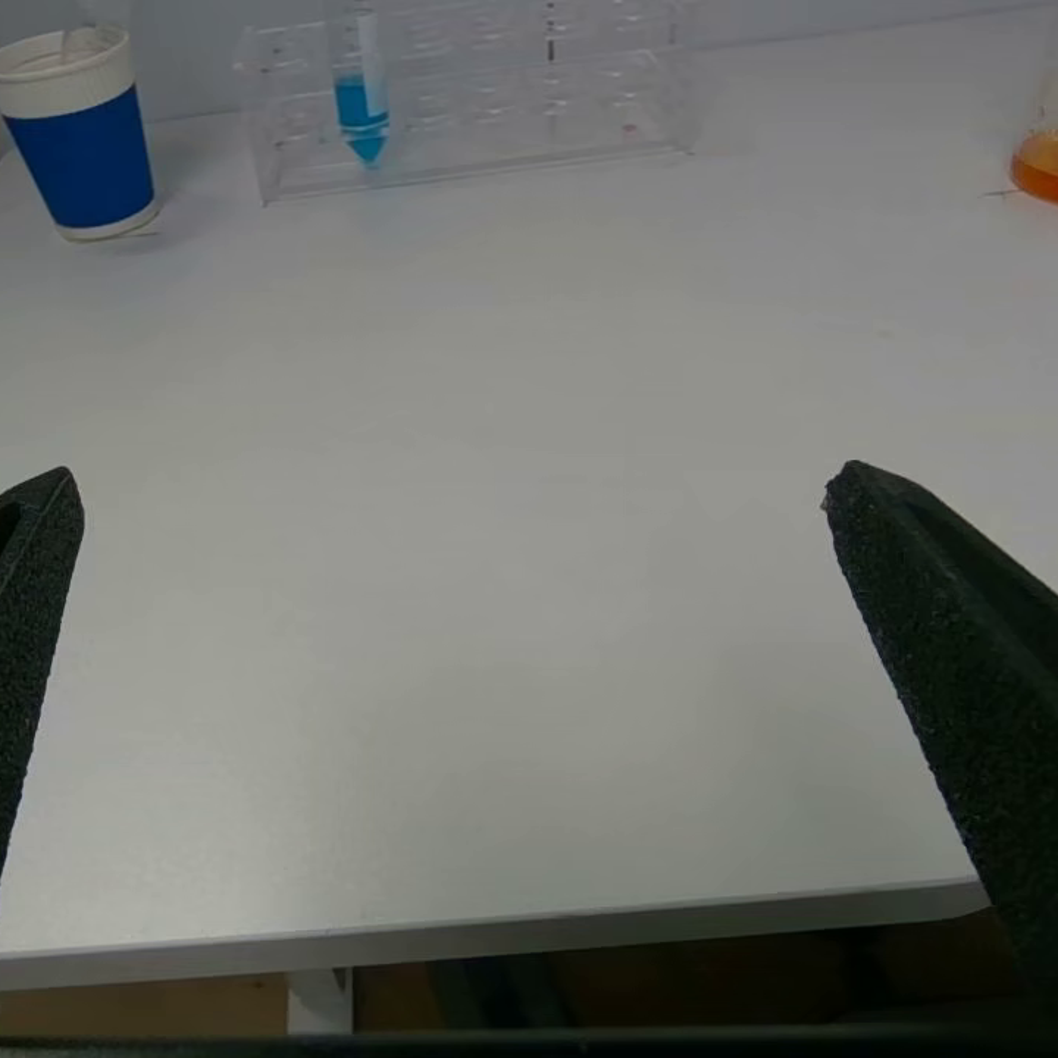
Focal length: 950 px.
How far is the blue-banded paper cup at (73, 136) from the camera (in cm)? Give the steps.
True span ≈ 6.4 cm
Edges: (17, 146), (142, 124)
Span in pixels = √((142 − 17)² + (146 − 124)²) = 127 px
Distance = focal length × true span ÷ span in pixels = 950 × 6.4 ÷ 127 = 47.9 cm
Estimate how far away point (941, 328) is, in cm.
35.6
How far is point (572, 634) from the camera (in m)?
0.273
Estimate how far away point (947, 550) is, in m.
0.100
